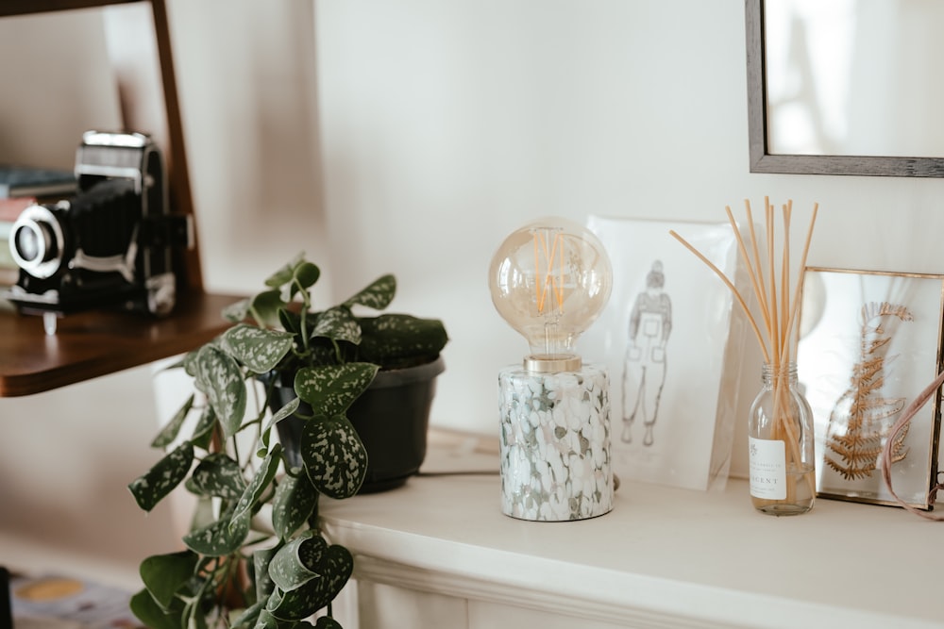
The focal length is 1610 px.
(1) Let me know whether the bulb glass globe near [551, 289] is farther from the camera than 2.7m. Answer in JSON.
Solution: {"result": false}
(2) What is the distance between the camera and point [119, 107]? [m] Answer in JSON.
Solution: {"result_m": 1.69}
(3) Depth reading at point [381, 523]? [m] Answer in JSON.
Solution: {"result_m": 1.30}
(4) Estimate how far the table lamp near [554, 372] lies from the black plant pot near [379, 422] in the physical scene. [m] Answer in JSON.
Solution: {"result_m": 0.16}
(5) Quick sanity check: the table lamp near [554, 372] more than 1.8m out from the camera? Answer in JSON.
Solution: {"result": false}
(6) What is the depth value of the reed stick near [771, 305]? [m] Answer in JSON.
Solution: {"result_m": 1.29}
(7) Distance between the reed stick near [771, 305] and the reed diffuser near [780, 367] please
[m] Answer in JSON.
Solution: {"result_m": 0.05}
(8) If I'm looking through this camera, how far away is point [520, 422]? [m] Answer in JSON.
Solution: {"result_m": 1.28}
